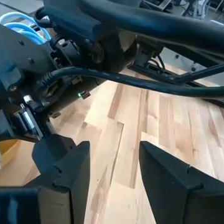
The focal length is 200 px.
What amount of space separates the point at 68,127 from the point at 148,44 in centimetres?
41.3

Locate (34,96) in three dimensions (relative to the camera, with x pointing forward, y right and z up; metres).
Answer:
(0.162, -0.064, 0.013)

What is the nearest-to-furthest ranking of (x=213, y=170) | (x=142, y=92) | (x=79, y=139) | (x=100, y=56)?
(x=100, y=56)
(x=79, y=139)
(x=213, y=170)
(x=142, y=92)

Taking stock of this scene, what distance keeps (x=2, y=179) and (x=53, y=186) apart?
273 mm

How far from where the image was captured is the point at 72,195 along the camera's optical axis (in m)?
0.064

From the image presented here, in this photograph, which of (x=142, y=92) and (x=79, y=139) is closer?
(x=79, y=139)

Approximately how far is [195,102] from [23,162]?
1.761 feet

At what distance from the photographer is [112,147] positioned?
399mm

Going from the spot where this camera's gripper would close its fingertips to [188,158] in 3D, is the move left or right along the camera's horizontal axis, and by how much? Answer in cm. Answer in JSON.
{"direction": "right", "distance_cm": 16.6}

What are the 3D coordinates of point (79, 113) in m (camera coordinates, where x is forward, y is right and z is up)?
(0.436, -0.072, -0.002)

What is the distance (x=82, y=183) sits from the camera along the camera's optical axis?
0.255 ft

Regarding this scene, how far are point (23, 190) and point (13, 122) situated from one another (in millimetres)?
160

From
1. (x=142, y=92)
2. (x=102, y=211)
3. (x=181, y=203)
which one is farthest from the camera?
(x=142, y=92)

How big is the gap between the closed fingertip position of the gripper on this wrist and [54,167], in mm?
44

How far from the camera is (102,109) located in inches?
18.55

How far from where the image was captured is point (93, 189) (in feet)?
1.057

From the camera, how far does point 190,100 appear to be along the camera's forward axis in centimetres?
65.1

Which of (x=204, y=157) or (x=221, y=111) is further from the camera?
(x=221, y=111)

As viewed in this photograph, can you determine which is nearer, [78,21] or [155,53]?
[78,21]

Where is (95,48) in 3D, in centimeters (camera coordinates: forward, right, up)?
(15.6, -1.4, 4.9)

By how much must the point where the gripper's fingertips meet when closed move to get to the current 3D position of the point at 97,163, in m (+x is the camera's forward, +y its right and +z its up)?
(0.252, -0.028, -0.072)

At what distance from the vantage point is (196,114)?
1.972ft

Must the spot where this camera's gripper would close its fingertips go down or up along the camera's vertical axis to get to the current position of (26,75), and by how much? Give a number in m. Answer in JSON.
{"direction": "up", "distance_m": 0.047}

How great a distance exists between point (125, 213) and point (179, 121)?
311 millimetres

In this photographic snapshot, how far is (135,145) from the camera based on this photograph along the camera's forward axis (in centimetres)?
42.5

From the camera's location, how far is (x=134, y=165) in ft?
1.271
